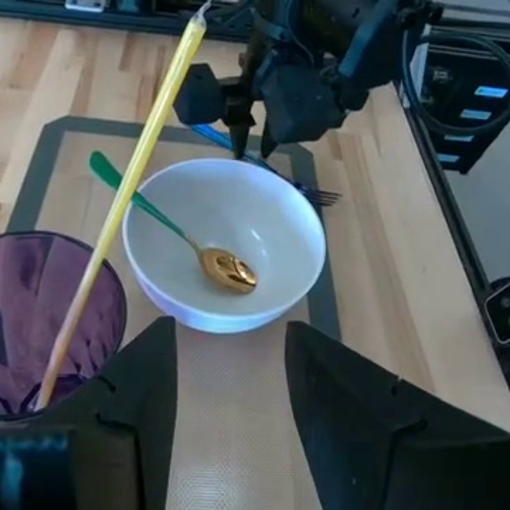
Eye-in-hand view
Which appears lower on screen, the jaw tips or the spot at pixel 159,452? In the frame, the spot at pixel 159,452 appears lower than the jaw tips.
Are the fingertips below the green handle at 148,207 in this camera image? Yes.
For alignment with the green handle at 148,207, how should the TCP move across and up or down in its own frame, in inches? It's 2.0 inches left and 1.3 inches down.
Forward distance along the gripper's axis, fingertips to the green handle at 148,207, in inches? 10.6 inches or so.
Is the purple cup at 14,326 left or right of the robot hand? Left!
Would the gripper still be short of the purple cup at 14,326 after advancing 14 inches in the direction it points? no
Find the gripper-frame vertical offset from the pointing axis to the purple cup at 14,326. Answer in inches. Shift 3.0 inches down.
